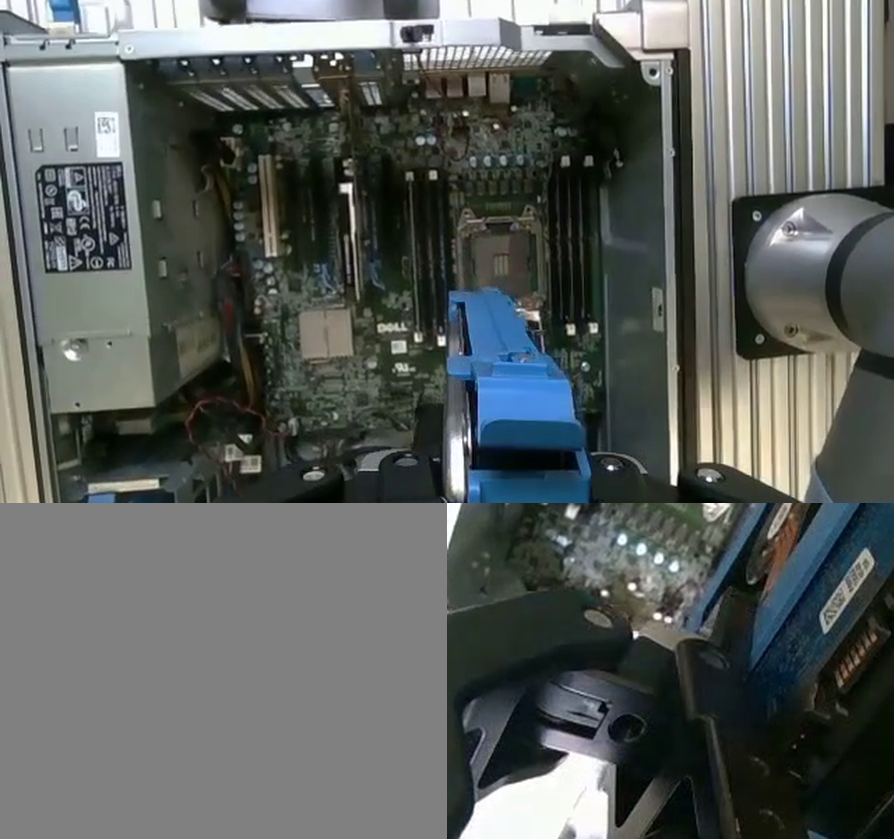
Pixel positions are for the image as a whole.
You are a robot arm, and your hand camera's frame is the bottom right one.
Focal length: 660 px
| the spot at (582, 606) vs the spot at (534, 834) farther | The spot at (534, 834). |
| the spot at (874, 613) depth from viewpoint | 97 mm. |
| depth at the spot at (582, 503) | 482 mm. |
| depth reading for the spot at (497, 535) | 464 mm. |
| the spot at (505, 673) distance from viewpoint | 88 mm. |
